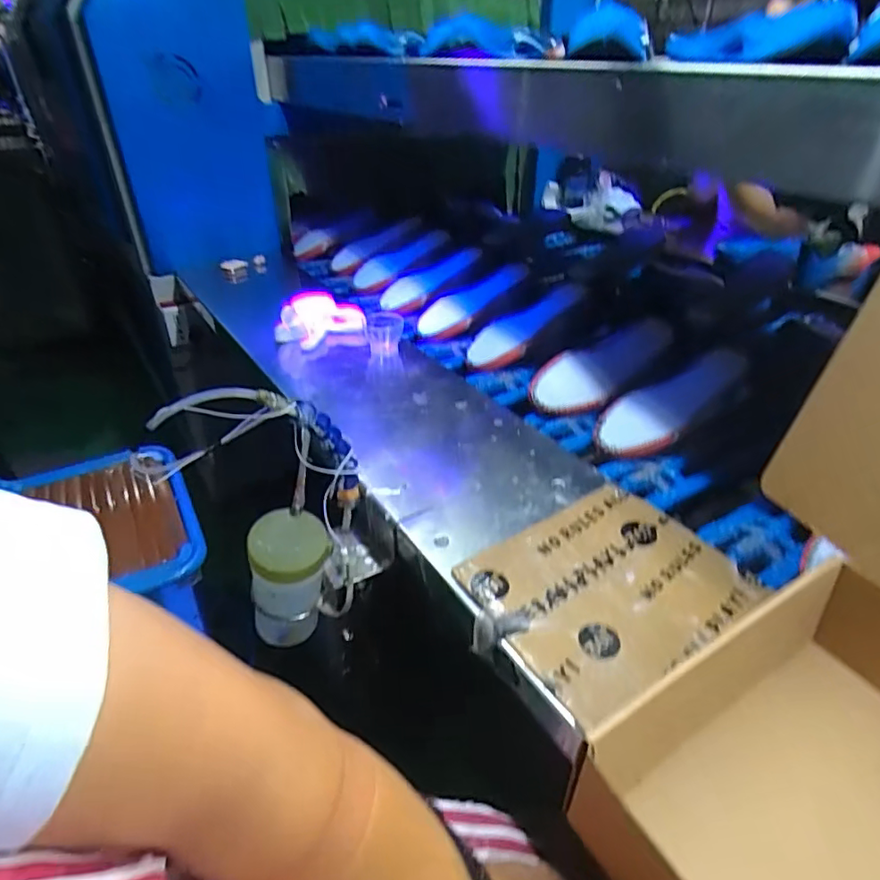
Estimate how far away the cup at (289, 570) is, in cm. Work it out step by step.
Opposite edges: (288, 508), (288, 648)
Actual span: about 14.3 cm
Apparent span = 648 - 508 = 140 px
Focal length: about 560 px
Distance = focal length * actual span / apparent span = 560 * 14.3 / 140 = 57.2 cm
